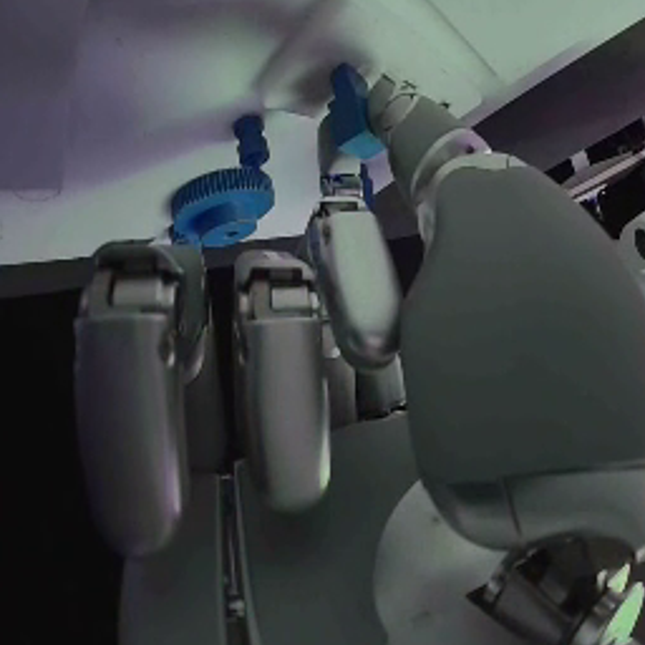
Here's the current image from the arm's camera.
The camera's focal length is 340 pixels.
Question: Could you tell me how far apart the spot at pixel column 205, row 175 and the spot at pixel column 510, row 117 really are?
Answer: 8.8 in.

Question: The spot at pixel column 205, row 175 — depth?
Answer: 6.6 in.

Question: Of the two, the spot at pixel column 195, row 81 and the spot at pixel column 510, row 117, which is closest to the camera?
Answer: The spot at pixel column 195, row 81.

